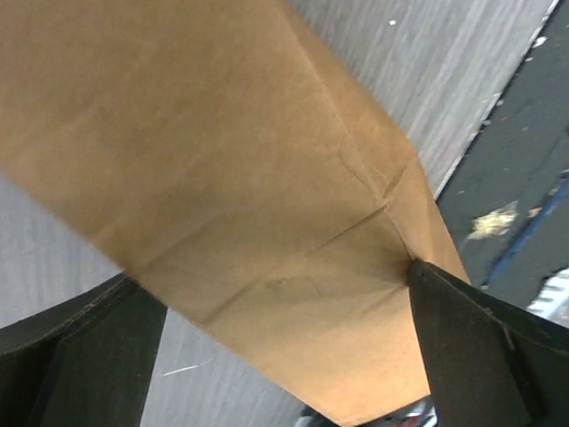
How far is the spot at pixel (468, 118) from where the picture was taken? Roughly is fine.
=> The depth is 7 in.
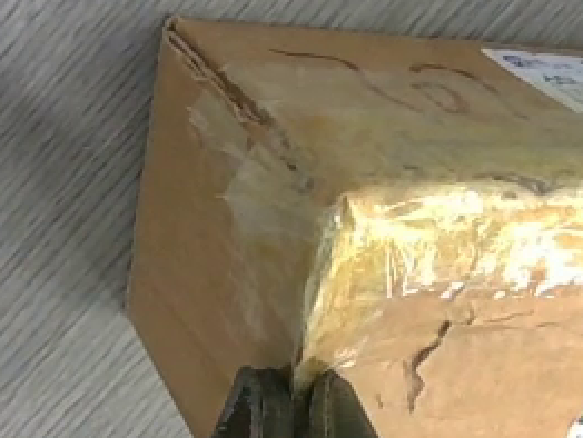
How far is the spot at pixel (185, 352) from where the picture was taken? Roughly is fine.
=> The depth is 7 in.
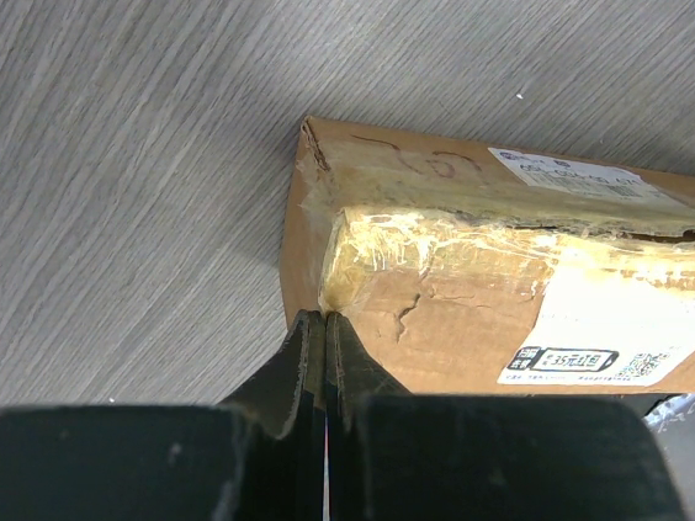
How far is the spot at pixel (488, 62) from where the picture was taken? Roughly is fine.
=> The depth is 7 in.
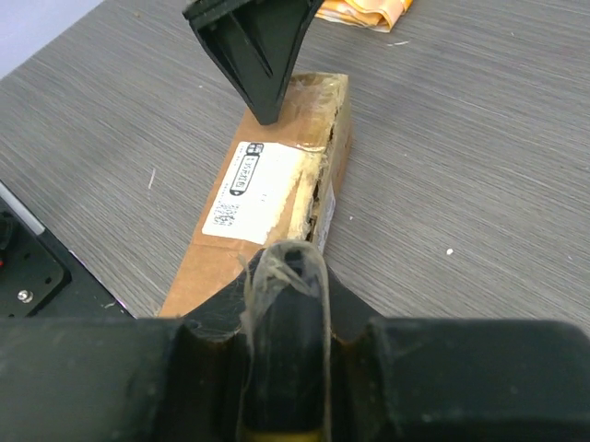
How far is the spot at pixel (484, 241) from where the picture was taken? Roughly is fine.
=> The depth is 11 in.
